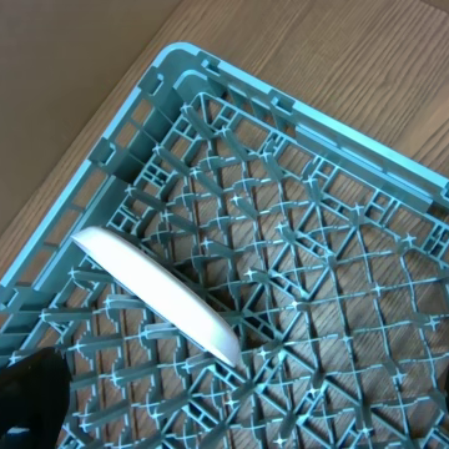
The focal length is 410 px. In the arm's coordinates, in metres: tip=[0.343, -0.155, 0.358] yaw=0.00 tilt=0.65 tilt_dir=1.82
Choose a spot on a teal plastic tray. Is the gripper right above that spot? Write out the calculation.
Teal plastic tray: at (367, 270)
Spot straight below the gripper: (320, 319)
Gap right in the picture ≈ 0.052 m
Gap up in the picture ≈ 0.053 m
Picture right, in the arm's axes = (cos(yaw), sin(yaw)) = (cos(0.00), sin(0.00)) = (1.000, 0.000)
Picture up, in the arm's axes = (-sin(yaw), cos(yaw)) = (0.000, 1.000)
Move = gap right · picture right + gap up · picture up = 0.052 · (1.000, 0.000) + 0.053 · (0.000, 1.000) = (0.052, 0.053) m
New position = tip + move = (0.343, -0.155) + (0.052, 0.053) = (0.395, -0.102) m
Length of the move = √(0.052² + 0.053²) = 0.074 m
Lined up (within 0.02 m)? 0.074 ≥ 0.02, so no
